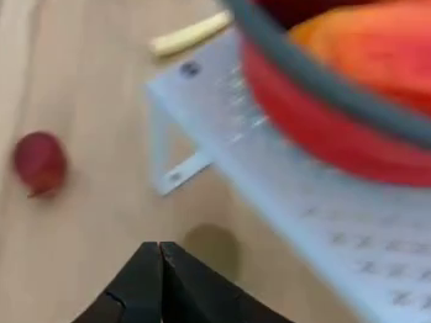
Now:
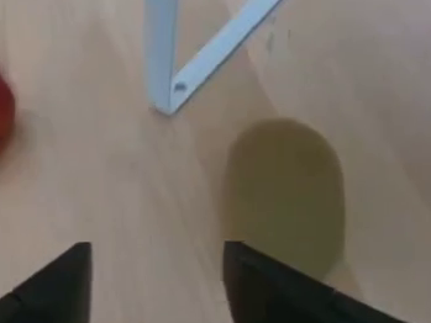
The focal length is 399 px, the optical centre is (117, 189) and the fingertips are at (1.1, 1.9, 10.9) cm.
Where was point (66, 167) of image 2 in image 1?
[90, 214]
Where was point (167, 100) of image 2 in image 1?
[159, 190]
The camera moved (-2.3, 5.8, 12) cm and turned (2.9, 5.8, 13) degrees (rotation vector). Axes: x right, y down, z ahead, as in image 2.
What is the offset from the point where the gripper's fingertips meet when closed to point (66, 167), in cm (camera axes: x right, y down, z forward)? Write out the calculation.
Match in image 1: (90, 214)
Lens distortion: small
Corrected for the turn = (90, 214) rotated by (-2.9, -5.8, -13) degrees = (58, 245)
Parallax in y = 245 - 167 = 78 px
Pixels from centre = 245 - 189 = 56 px
Depth = (focal length × move down - pixels from centre × move ahead) / parallax = (399 × 5.8 - 56 × 12) / 78 = (2314.2 - 672) / 78 = 1642.2 / 78 = 21.1 cm
Right of the camera = (x - centre x) × depth / focal length = (66 - 117) × 21.1 / 399 = -2.7 cm
Down from the camera = (y - centre y) × depth / focal length = (167 - 189) × 21.1 / 399 = -1.2 cm
Offset = (right, down, depth) - fingertips = (-2.7, -1.2, 21.1) - (1.1, 1.9, 10.9) = (-3.8, -3.1, 10.2) cm
Between the fingers? no
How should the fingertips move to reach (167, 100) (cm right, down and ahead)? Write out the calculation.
Match in image 1: (159, 190)
Lens distortion: small
Corrected for the turn = (159, 190) rotated by (-2.9, -5.8, -13) degrees = (120, 205)
Parallax in y = 205 - 100 = 105 px
Pixels from centre = 205 - 189 = 16 px
Depth = (focal length × move down - pixels from centre × move ahead) / parallax = (399 × 5.8 - 16 × 12) / 105 = (2314.2 - 192) / 105 = 2122.2 / 105 = 20.2 cm
Right of the camera = (x - centre x) × depth / focal length = (167 - 117) × 20.2 / 399 = 2.5 cm
Down from the camera = (y - centre y) × depth / focal length = (100 - 189) × 20.2 / 399 = -4.5 cm
Offset = (right, down, depth) - fingertips = (2.5, -4.5, 20.2) - (1.1, 1.9, 10.9) = (1.4, -6.4, 9.3) cm
Between the fingers? no
